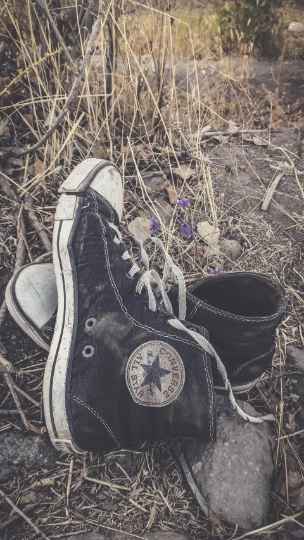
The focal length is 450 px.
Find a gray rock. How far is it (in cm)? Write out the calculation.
Position in the image: (234, 468)
Edge pixels: (225, 397), (242, 528)
Size in pixels = sqrt((242 - 225)^2 + (528 - 397)^2) = 132 px
Real size: about 12.0 cm
Distance = focal length * real size / size in pixels = 450 * 12.0 / 132 = 40.9 cm
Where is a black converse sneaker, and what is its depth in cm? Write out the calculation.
Position in the image: (116, 335)
Edge pixels: (76, 168), (142, 439)
Size in pixels = sqrt((142 - 76)^2 + (439 - 168)^2) = 279 px
Real size: about 25.6 cm
Distance = focal length * real size / size in pixels = 450 * 25.6 / 279 = 41.3 cm
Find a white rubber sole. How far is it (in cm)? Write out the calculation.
Position in the image: (66, 306)
Edge pixels: (56, 447), (83, 161)
Size in pixels = sqrt((83 - 56)^2 + (447 - 161)^2) = 287 px
Real size: about 28.1 cm
Distance = focal length * real size / size in pixels = 450 * 28.1 / 287 = 44.1 cm
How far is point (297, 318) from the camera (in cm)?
53.1
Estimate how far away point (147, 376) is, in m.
0.392
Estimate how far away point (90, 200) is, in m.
0.493
